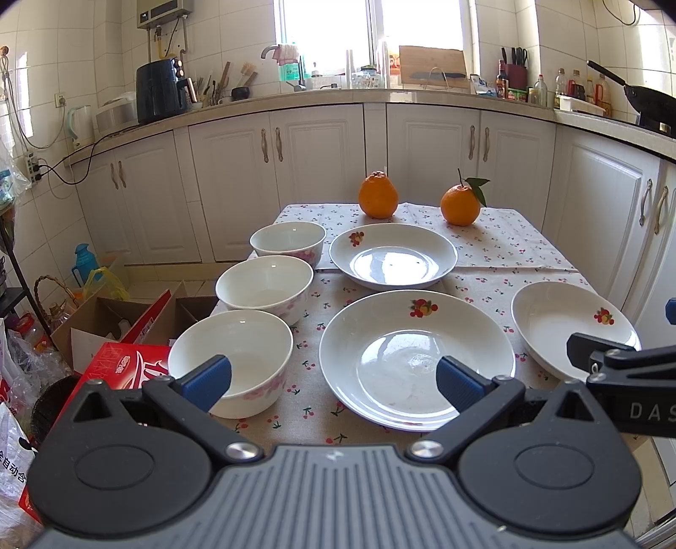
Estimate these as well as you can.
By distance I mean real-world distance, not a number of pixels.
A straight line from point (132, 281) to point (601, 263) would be 224.4 cm long.
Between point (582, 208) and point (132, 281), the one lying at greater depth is point (132, 281).
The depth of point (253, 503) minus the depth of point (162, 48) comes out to -122.1 cm.
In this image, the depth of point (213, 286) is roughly 150.3 cm.
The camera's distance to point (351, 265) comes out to 45.4 cm.
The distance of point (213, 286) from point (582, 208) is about 169.2 cm.
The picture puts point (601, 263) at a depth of 80.8 cm.
